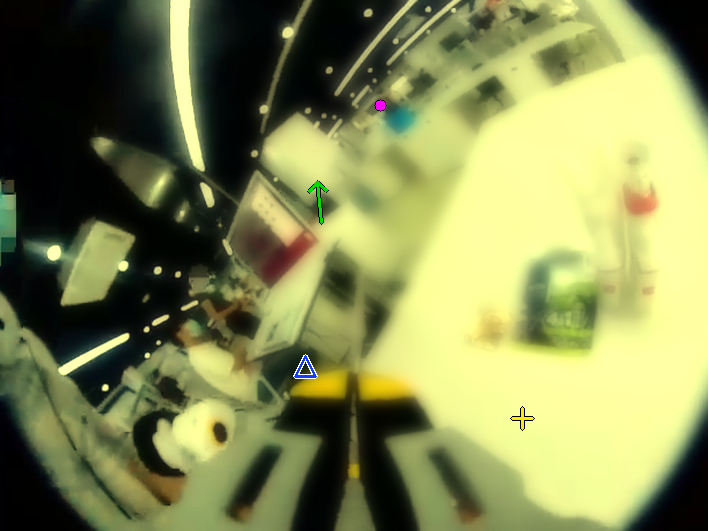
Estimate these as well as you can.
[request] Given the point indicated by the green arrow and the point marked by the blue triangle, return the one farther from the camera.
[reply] The point indicated by the green arrow.
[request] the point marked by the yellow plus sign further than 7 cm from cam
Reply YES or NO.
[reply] YES.
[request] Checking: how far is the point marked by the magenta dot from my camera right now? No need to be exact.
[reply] About 463 cm.
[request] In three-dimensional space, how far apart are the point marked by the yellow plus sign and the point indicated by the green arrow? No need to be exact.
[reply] About 468 cm.
